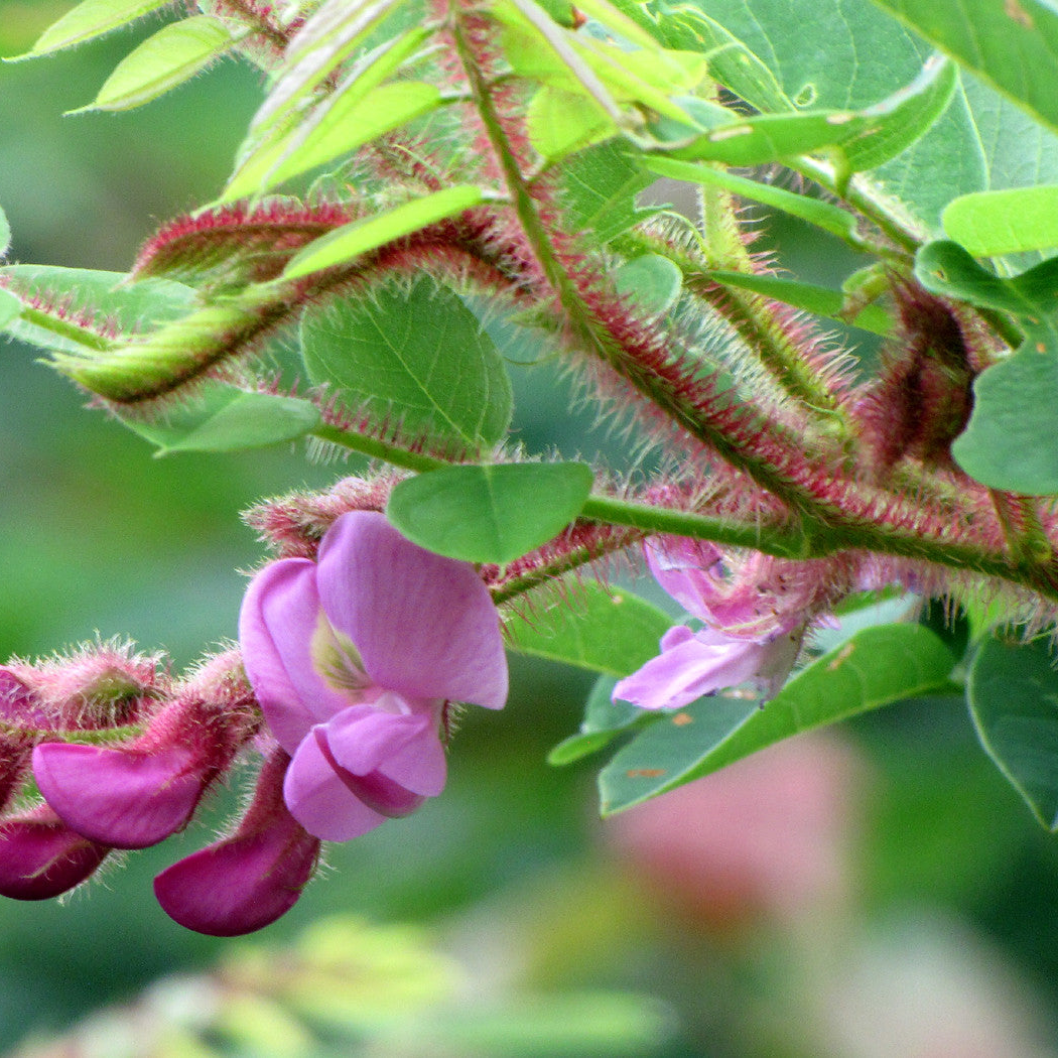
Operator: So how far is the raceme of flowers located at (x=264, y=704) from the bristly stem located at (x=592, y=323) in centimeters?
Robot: 3.8 cm
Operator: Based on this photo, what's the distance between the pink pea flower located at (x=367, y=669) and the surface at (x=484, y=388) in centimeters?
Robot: 2.4 cm
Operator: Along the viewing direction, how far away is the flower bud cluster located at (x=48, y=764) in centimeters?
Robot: 16.8 cm
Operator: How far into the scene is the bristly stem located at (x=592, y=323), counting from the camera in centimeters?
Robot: 16.5 cm
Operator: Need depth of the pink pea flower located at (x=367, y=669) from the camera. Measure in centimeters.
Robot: 17.5 cm
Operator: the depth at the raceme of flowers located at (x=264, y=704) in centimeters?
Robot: 17.3 cm
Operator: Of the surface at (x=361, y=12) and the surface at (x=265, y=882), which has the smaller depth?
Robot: the surface at (x=361, y=12)
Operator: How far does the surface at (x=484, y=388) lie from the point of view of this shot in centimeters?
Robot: 17.6 cm
